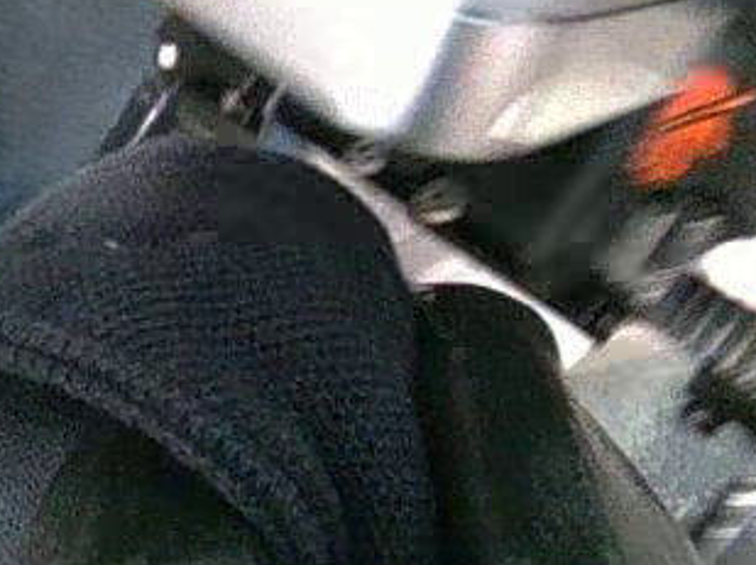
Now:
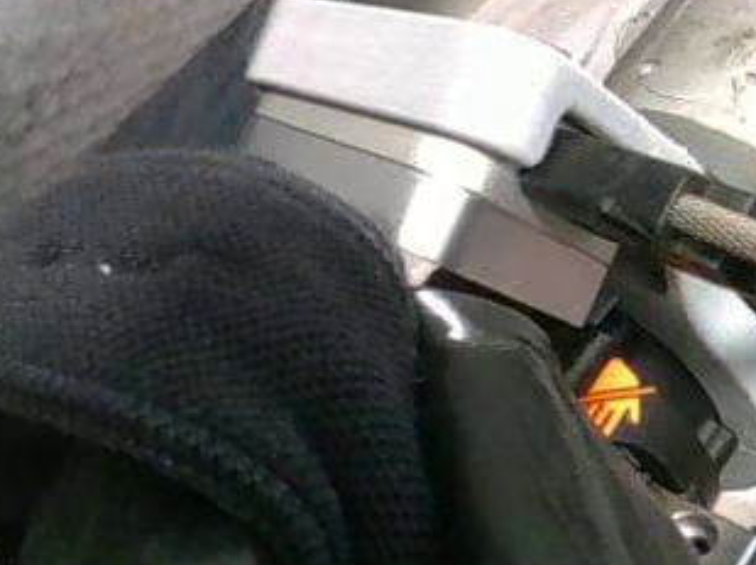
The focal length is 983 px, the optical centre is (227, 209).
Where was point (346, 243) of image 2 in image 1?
on the gripper
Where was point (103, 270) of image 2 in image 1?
on the gripper
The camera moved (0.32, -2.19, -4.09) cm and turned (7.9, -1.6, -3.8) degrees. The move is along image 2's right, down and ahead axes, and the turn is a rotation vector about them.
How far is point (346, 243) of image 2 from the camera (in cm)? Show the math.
Match in image 1: it moves with the camera, so can't triangulate
Depth by eye ≈ 7.6 cm
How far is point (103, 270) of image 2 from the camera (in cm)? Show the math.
Match in image 1: it moves with the camera, so can't triangulate
Depth by eye ≈ 6.9 cm
